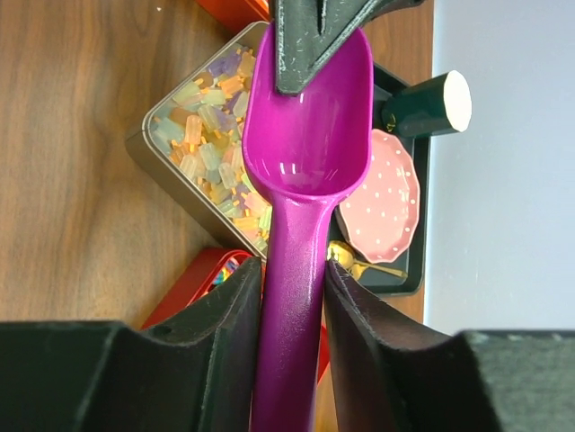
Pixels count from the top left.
In camera coordinates, the surface at (533, 248) has a depth of 52.3 centimetres.
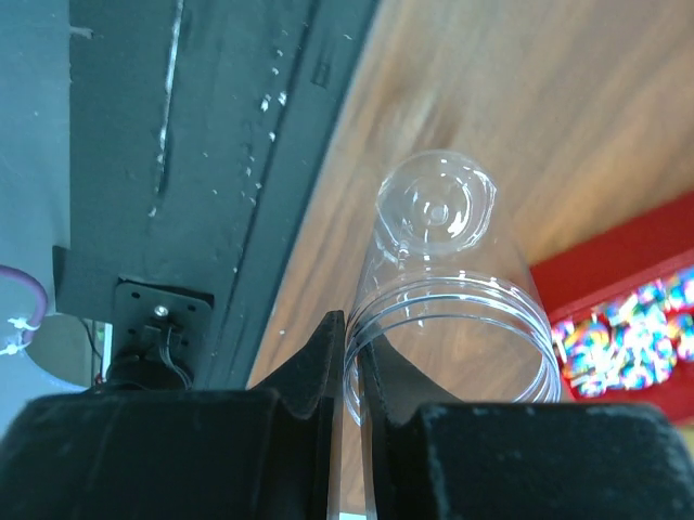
In camera coordinates, the surface at (269, 319) has a depth of 34.7 centimetres.
